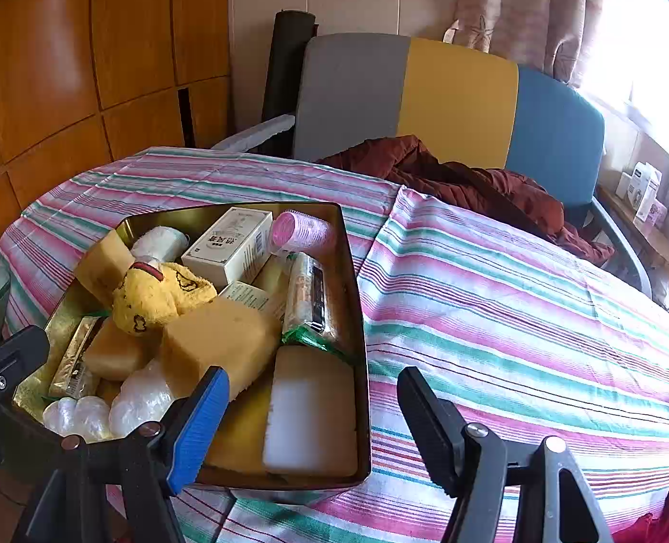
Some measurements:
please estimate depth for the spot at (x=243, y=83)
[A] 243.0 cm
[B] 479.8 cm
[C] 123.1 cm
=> [C]
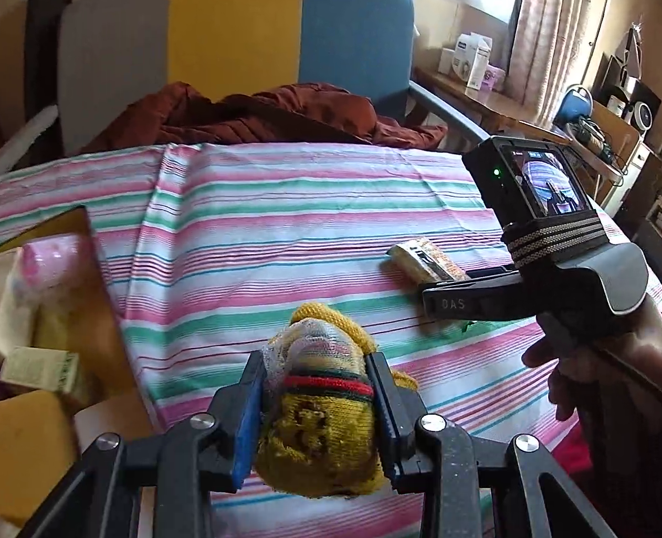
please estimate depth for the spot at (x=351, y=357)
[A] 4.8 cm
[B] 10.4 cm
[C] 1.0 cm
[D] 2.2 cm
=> [B]
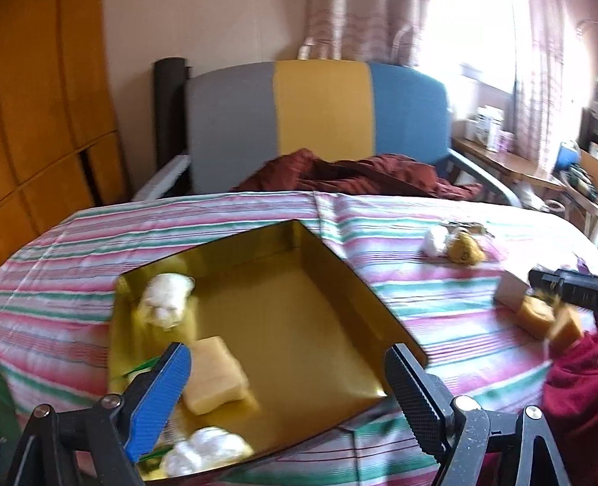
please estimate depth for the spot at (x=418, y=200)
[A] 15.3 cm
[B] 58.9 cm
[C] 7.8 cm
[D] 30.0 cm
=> [B]
